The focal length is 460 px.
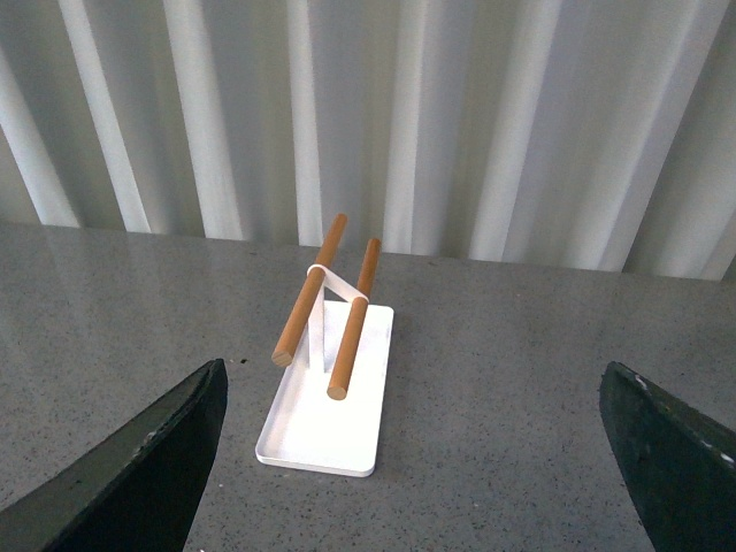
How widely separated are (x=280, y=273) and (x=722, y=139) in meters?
0.63

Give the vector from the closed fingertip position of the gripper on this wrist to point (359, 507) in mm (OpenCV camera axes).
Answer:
(-16, 158, 262)

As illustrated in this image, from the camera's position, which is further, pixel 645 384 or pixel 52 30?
pixel 52 30

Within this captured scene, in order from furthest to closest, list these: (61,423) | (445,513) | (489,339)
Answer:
(489,339)
(61,423)
(445,513)

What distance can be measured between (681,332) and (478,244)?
295 mm

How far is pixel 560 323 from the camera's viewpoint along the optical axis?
593 mm

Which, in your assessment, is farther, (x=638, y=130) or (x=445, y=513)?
(x=638, y=130)

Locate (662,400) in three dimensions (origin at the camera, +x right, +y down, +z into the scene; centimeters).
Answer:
(5.5, 2.2, 8.4)

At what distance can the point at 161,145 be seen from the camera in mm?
705

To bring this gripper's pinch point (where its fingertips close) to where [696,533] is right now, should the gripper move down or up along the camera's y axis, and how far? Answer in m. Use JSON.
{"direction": "down", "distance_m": 0.020}

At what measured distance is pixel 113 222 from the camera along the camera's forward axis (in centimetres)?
78.8

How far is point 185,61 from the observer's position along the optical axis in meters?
0.59

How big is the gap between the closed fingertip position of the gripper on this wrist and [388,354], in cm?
42.7

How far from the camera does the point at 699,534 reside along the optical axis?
0.07 m

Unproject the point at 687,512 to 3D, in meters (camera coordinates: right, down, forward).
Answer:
(0.054, 0.039, 0.076)

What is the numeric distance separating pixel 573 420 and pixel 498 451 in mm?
93

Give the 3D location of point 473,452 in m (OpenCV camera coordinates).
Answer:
(0.095, 0.154, 0.414)

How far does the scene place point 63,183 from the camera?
0.73 m

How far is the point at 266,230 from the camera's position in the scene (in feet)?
2.52

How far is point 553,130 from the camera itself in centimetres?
61.6

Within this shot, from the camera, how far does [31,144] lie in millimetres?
684

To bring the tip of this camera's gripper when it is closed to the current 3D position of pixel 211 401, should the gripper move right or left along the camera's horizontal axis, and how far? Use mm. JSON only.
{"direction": "left", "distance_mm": 40}

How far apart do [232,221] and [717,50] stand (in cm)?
69.8

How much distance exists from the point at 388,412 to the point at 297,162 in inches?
15.56

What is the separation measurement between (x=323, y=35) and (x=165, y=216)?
396 millimetres

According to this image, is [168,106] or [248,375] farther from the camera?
[168,106]

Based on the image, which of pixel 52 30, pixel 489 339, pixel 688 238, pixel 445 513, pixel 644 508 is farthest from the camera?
pixel 688 238
